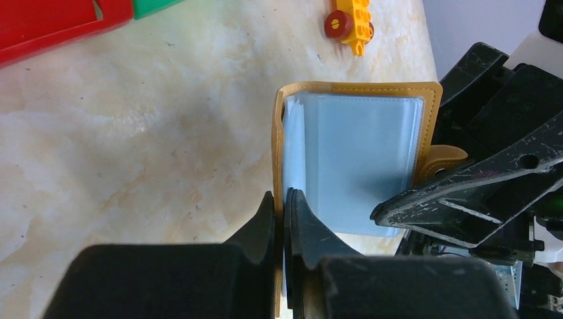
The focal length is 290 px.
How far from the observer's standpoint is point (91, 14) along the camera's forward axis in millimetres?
117

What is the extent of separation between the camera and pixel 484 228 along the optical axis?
17.4cm

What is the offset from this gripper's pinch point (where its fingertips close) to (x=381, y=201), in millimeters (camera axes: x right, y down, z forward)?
(56, 6, 20)

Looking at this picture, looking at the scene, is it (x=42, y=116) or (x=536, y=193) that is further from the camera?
(x=536, y=193)

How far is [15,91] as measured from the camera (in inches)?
4.98

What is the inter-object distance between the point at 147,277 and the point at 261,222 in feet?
0.224

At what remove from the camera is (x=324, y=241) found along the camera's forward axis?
0.083 meters

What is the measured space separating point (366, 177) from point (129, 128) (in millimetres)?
137

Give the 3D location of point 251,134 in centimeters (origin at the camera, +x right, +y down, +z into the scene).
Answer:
(-2.7, -2.0, 22.6)

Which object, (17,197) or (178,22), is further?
(178,22)

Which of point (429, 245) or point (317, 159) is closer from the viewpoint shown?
point (317, 159)

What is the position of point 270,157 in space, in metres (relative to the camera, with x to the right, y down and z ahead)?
(-0.013, -0.002, 0.240)

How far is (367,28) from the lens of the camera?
0.995ft

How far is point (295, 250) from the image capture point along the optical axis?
0.247 feet

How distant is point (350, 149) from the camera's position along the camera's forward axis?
6.26 inches

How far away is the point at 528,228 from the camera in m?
0.378

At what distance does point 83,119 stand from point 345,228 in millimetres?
158

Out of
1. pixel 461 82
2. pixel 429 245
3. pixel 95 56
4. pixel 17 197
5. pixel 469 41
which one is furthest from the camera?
pixel 469 41

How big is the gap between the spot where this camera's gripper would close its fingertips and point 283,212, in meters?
0.036

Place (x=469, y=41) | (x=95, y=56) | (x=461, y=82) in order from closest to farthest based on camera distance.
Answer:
(x=95, y=56)
(x=461, y=82)
(x=469, y=41)

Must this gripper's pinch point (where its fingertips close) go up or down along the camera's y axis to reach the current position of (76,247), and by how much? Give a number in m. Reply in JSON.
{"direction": "down", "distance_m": 0.025}

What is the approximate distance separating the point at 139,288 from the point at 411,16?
0.576m

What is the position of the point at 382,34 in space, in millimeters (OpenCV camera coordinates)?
(137, -177, 405)

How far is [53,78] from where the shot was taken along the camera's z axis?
0.136m

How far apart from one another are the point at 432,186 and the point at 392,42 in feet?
1.132

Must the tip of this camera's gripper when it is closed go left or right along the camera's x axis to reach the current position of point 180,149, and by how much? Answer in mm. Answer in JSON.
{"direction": "left", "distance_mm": 68}

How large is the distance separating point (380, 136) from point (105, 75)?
0.151 metres
